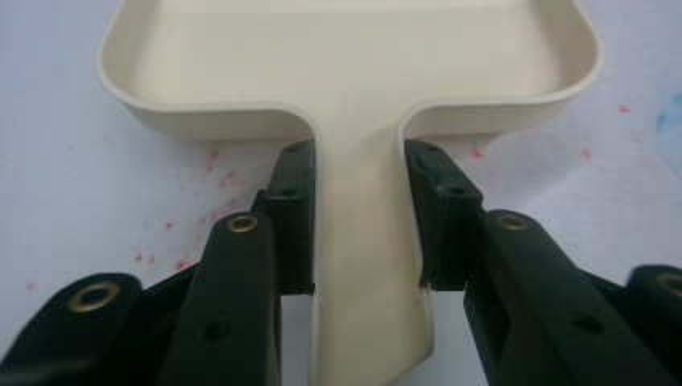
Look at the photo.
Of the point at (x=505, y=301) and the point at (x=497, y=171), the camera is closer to the point at (x=505, y=301).
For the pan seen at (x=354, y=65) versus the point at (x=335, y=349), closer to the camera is the point at (x=335, y=349).
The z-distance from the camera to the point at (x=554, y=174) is 14.1cm.
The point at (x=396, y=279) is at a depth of 9.4cm.
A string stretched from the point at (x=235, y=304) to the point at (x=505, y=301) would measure 4.4cm.
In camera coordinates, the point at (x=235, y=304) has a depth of 5.0cm.
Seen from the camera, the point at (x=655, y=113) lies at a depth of 14.8cm.
